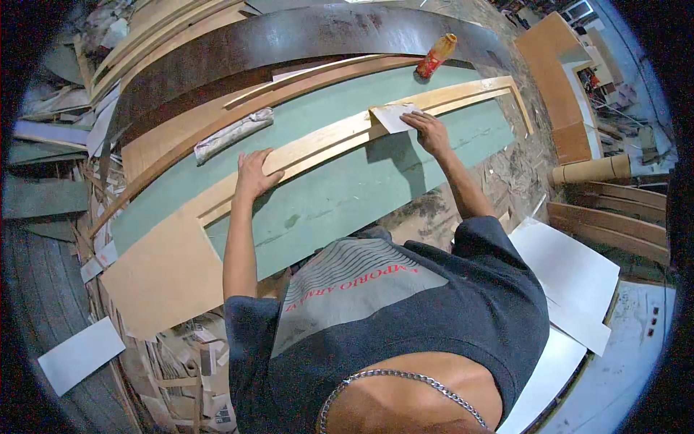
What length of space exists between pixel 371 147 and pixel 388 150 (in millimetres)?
53

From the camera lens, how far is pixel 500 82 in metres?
0.642

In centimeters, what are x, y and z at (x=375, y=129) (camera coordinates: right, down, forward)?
(8.7, -24.9, 57.9)

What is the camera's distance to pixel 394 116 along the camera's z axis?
532 mm

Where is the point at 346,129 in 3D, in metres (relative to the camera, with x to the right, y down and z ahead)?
(0.006, -0.234, 0.549)

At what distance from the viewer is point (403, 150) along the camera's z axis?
24.72 inches

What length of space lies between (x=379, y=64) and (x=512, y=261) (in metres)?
0.700

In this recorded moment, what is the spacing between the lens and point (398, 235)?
149.6cm

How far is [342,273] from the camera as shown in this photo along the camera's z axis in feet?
1.163

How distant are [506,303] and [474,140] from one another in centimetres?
66.6

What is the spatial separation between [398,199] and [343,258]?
311 mm

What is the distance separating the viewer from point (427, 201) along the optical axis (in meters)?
1.488

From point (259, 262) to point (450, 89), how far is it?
81.3 centimetres

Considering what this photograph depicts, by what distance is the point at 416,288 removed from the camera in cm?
24.0

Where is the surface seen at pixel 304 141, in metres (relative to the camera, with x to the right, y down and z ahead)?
(-0.099, -0.192, 0.526)

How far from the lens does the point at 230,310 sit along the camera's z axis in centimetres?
31.6

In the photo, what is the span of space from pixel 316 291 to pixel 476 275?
0.234 meters

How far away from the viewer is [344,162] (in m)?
0.605
